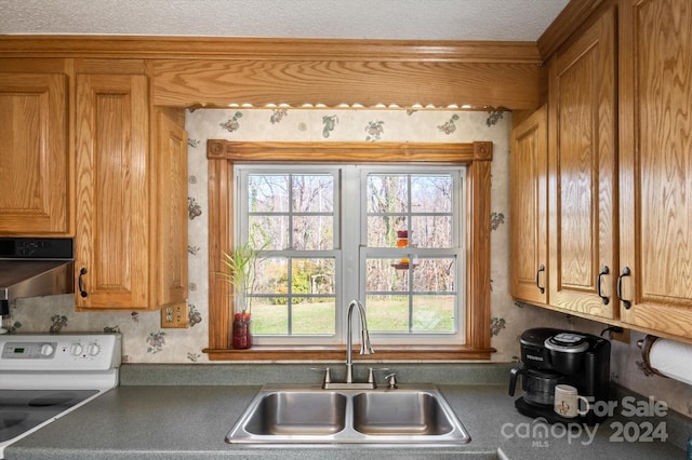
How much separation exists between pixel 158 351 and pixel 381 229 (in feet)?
3.96

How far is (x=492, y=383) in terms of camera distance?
7.43 feet

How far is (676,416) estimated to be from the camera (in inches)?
62.9

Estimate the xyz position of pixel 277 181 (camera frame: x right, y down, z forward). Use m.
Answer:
(-0.34, -0.24, 2.45)

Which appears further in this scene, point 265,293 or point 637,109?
point 265,293

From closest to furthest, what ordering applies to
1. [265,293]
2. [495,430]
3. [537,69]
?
[495,430]
[537,69]
[265,293]

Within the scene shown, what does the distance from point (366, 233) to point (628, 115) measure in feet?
4.33

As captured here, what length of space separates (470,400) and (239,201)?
1.40 meters

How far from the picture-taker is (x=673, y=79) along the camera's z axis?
3.86 feet

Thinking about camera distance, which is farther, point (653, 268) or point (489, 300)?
point (489, 300)

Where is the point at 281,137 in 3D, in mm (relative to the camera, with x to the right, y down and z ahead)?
(-305, -439, 2340)

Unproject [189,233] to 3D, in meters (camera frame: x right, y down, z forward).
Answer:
(-0.74, 0.02, 2.33)

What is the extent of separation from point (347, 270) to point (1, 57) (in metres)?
1.71

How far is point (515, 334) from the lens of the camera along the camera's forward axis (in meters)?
2.34

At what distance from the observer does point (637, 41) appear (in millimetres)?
1324

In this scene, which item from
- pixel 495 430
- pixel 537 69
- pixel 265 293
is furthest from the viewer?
pixel 265 293

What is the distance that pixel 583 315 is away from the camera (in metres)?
1.62

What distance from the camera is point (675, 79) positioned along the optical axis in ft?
3.84

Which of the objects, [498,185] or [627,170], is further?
[498,185]

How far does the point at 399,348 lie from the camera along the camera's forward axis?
7.74 feet

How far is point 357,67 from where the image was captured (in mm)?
1991

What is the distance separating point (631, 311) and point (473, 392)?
975mm

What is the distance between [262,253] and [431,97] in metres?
1.09
